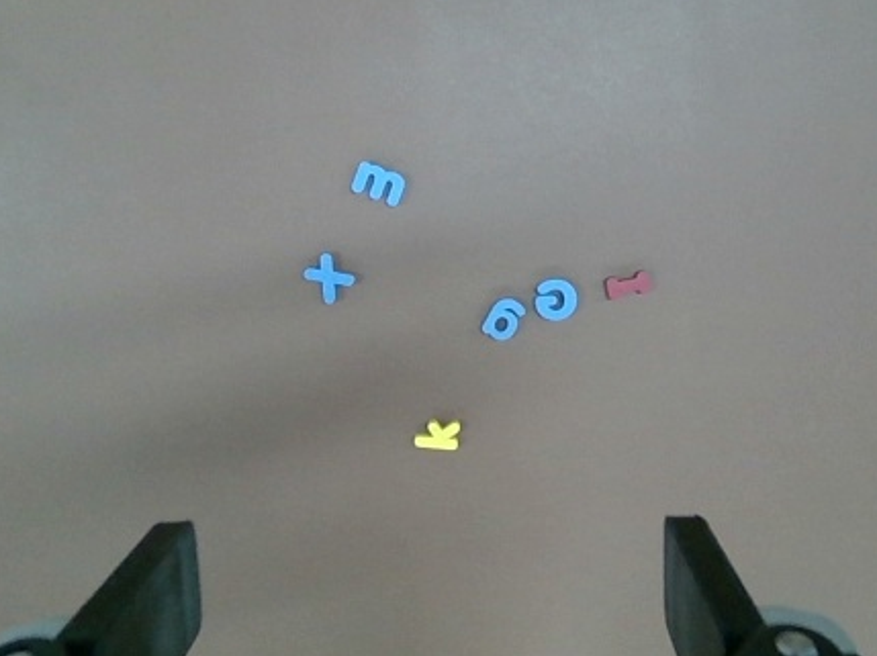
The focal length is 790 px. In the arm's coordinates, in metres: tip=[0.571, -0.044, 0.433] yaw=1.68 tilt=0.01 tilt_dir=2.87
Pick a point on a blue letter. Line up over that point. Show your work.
Blue letter: at (383, 178)
Where the gripper would land: (463, 259)
Offset right in the picture ≈ -0.058 m
Offset up in the picture ≈ 0.062 m
Picture right, in the arm's axes = (cos(yaw), sin(yaw)) = (cos(1.68), sin(1.68)) = (-0.109, 0.994)
Picture up, in the arm's axes = (-sin(yaw), cos(yaw)) = (-0.994, -0.109)
Move = offset right × picture right + offset up × picture up = -0.058 × (-0.109, 0.994) + 0.062 × (-0.994, -0.109) = (-0.055, -0.064) m
New position = tip + move = (0.571, -0.044) + (-0.055, -0.064) = (0.516, -0.108) m
Distance to move = √((-0.055)² + (-0.064)²) = 0.084 m
Lined up already (within 0.02 m)? 0.084 ≥ 0.02, so no
